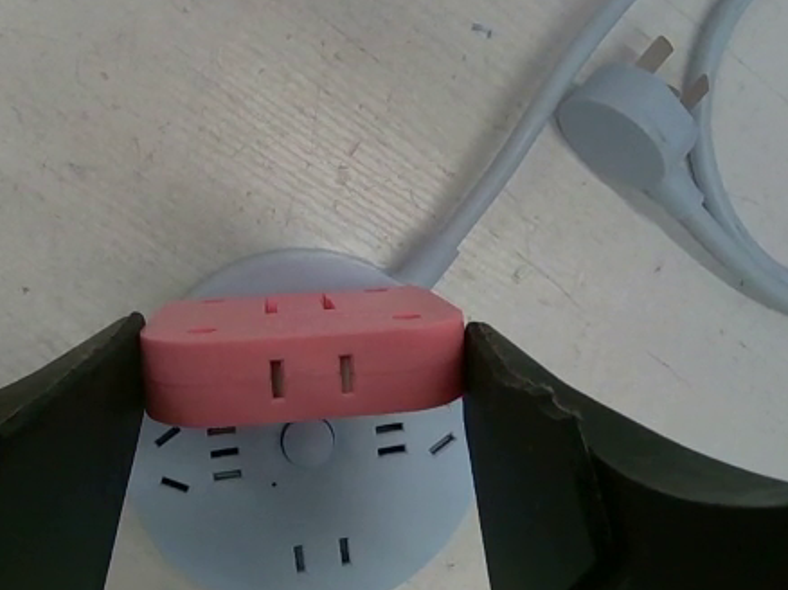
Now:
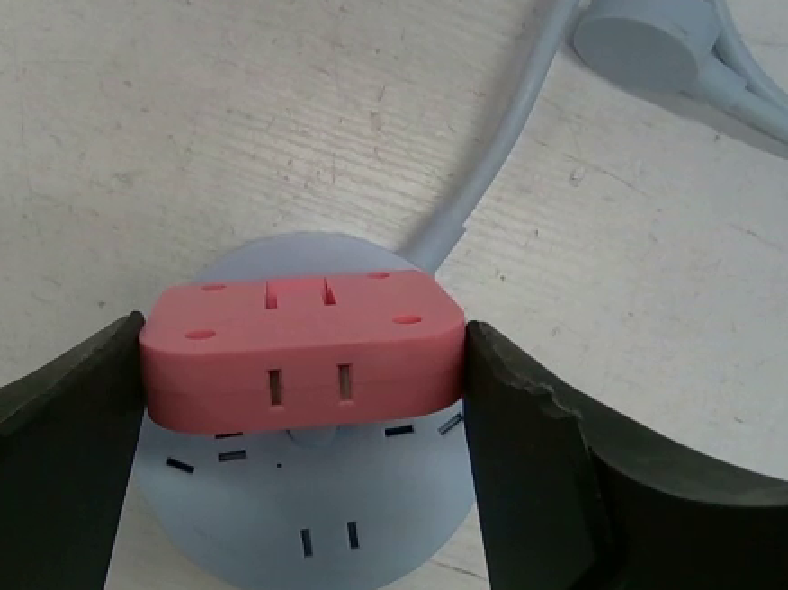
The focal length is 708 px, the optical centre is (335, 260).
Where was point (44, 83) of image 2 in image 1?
[18, 53]
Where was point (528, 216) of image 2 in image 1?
[465, 301]
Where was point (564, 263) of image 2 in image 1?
hidden
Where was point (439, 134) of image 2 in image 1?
[401, 202]
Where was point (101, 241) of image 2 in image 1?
[40, 227]
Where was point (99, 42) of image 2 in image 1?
[85, 26]
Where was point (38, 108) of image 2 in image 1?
[6, 78]
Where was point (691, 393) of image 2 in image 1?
hidden
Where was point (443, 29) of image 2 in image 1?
[429, 102]
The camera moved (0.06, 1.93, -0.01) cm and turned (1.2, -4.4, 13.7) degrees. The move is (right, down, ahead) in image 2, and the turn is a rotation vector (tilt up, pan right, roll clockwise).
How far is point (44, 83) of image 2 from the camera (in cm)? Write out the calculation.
In image 1: (18, 53)
Lens distortion: small
Corrected for the turn = (18, 53) rotated by (-1.2, 4.4, -13.7) degrees = (46, 147)
Shift in y = 147 - 83 = 64 px
Pixels from centre = 147 - 260 = -113 px
Depth = (focal length * move down - pixels from centre * move ahead) / shift = (708 * 1.93 - (-113) * (-0.01)) / 64 = (1366.44 - 1.13) / 64 = 1365.31 / 64 = 21.3 cm
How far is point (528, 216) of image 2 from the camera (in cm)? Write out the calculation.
In image 1: (465, 301)
Lens distortion: small
Corrected for the turn = (465, 301) rotated by (-1.2, 4.4, -13.7) degrees = (530, 277)
Shift in y = 277 - 216 = 61 px
Pixels from centre = 277 - 260 = 17 px
Depth = (focal length * move down - pixels from centre * move ahead) / shift = (708 * 1.93 - 17 * (-0.01)) / 61 = (1366.44 - (-0.17)) / 61 = 1366.61 / 61 = 22.4 cm
